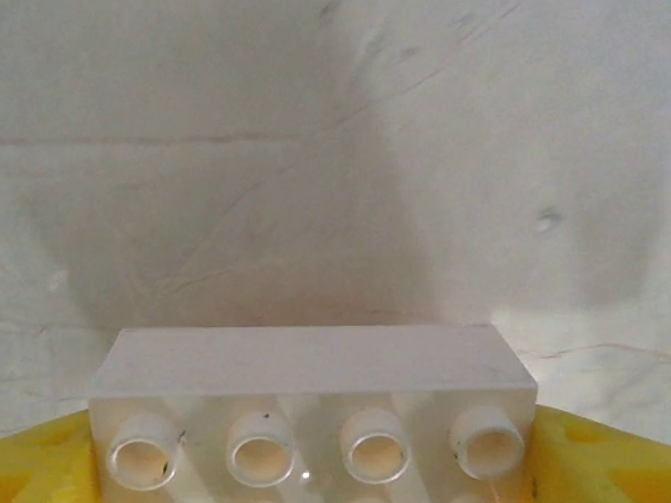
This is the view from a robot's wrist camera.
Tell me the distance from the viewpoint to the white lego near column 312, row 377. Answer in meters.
Roughly 0.083 meters.
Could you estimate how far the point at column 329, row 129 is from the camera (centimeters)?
Close to 10.5 centimeters.
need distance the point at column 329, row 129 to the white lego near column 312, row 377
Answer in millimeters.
It comes to 47 millimeters.
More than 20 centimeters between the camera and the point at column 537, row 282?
nope
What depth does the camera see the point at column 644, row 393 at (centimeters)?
Depth: 13.6 centimeters.
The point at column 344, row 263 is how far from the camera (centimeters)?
Roughly 11.4 centimeters from the viewpoint.
